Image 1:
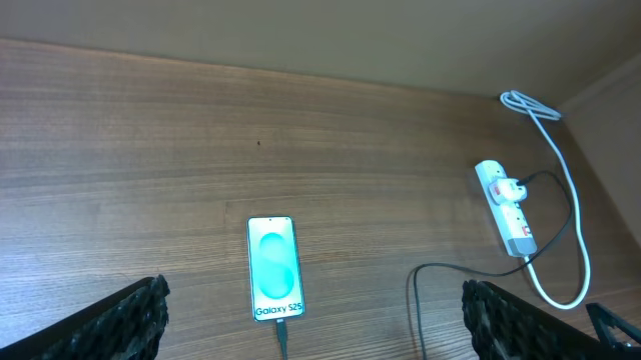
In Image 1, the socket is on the right.
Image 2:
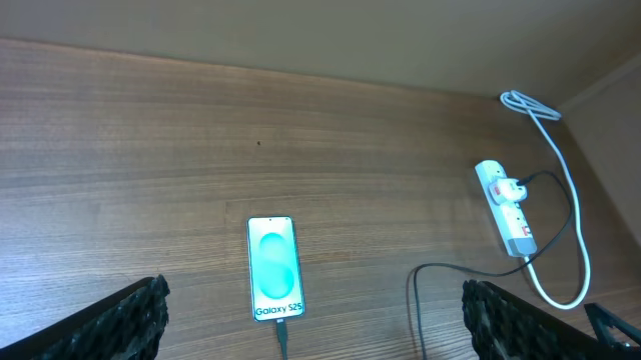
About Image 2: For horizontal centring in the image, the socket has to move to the left.
